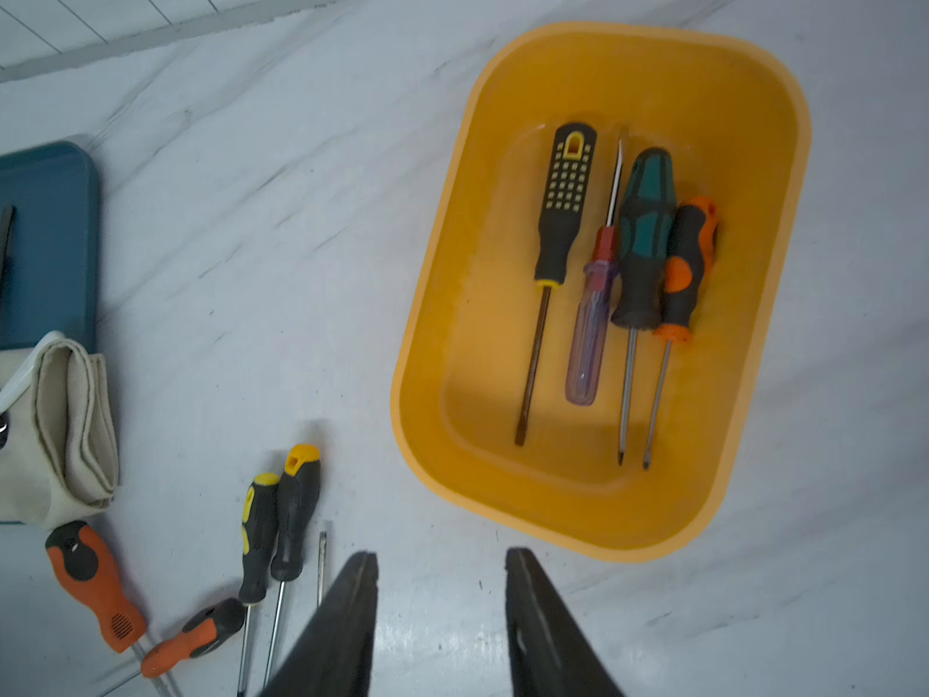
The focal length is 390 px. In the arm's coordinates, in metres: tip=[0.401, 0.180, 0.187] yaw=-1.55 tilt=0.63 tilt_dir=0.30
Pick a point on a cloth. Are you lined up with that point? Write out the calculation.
Cloth: at (44, 482)
Going straight down, the gripper lands at: (490, 476)
Error right in the picture: about -0.346 m
Error up in the picture: about -0.021 m
Picture right, in the arm's axes = (cos(yaw), sin(yaw)) = (cos(-1.55), sin(-1.55)) = (0.021, -1.000)
Picture up, in the arm's axes = (-sin(yaw), cos(yaw)) = (1.000, 0.021)
Move = error right * picture right + error up * picture up = -0.346 * (0.021, -1.000) + (-0.021) * (1.000, 0.021) = (-0.028, 0.346) m
Target = tip + move = (0.401, 0.180) + (-0.028, 0.346) = (0.373, 0.526) m
Distance to move = sqrt((-0.028)^2 + 0.346^2) = 0.347 m
Lined up (within 0.02 m)? 0.347 >= 0.02, so no
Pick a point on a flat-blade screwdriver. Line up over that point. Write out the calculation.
Flat-blade screwdriver: at (574, 139)
Going straight down, the gripper lands at: (490, 476)
Error right in the picture: about 0.052 m
Error up in the picture: about 0.185 m
Picture right, in the arm's axes = (cos(yaw), sin(yaw)) = (cos(-1.55), sin(-1.55)) = (0.021, -1.000)
Picture up, in the arm's axes = (-sin(yaw), cos(yaw)) = (1.000, 0.021)
Move = error right * picture right + error up * picture up = 0.052 * (0.021, -1.000) + 0.185 * (1.000, 0.021) = (0.186, -0.048) m
Target = tip + move = (0.401, 0.180) + (0.186, -0.048) = (0.587, 0.132) m
Distance to move = sqrt(0.186^2 + (-0.048)^2) = 0.192 m
Already lined up (within 0.02 m)? 0.192 >= 0.02, so no
